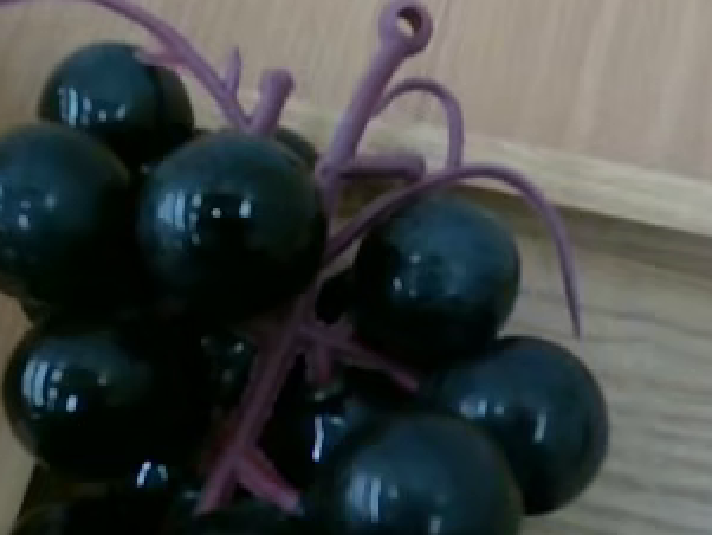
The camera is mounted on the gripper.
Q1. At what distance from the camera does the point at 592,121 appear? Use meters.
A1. Roughly 0.163m.

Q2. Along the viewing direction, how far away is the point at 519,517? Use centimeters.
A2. 9.4cm, roughly.

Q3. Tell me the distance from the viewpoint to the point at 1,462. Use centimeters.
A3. It's about 12.9cm away.

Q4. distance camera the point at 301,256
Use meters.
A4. It's about 0.102m away.

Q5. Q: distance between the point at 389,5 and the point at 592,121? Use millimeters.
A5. My estimate is 41mm.

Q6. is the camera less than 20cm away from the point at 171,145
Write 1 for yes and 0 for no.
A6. 1

